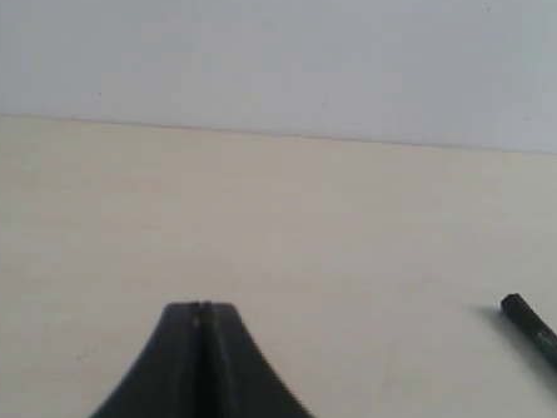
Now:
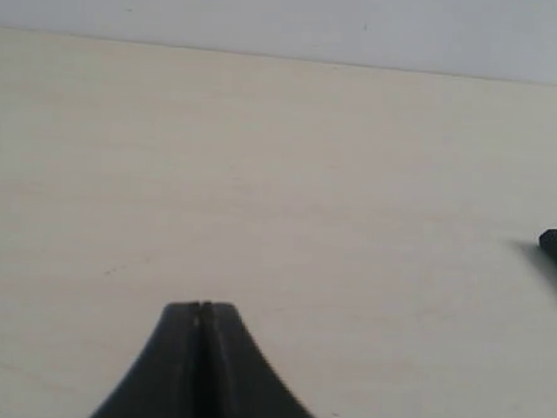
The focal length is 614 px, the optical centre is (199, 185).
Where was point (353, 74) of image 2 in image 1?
[317, 146]
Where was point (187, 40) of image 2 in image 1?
[156, 119]
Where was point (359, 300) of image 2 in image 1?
[330, 375]
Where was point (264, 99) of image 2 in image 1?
[232, 174]
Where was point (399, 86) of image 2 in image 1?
[362, 157]
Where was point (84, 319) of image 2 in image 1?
[54, 408]
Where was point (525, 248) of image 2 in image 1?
[488, 314]
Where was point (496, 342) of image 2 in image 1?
[465, 411]
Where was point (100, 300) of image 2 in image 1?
[71, 387]
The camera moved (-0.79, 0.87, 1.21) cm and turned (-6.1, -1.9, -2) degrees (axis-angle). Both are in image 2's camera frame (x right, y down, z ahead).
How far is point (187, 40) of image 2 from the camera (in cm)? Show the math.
Match in image 1: (156, 119)
Lens distortion: small
Without the rotation = (156, 119) rotated by (6.1, 1.9, 2) degrees = (179, 51)
Disparity in y = 51 - 40 = 11 px
Pixels from centre = 51 - 185 = -134 px
Depth = (focal length × move down - pixels from centre × move ahead) / disparity = (614 × 0.87 - (-134) × 1.21) / 11 = (534.18 - (-162.14)) / 11 = 696.32 / 11 = 63.3 cm
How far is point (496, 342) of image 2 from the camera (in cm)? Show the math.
Match in image 1: (465, 411)
Lens distortion: small
Without the rotation = (465, 411) rotated by (6.1, 1.9, 2) degrees = (473, 351)
Disparity in x = 473 - 496 = -23 px
Pixels from centre = 473 - 199 = 274 px
Depth = (focal length × move right - pixels from centre × move ahead) / disparity = (614 × (-0.79) - 274 × 1.21) / (-23) = (-485.06 - 331.54) / (-23) = -816.6 / (-23) = 35.5 cm
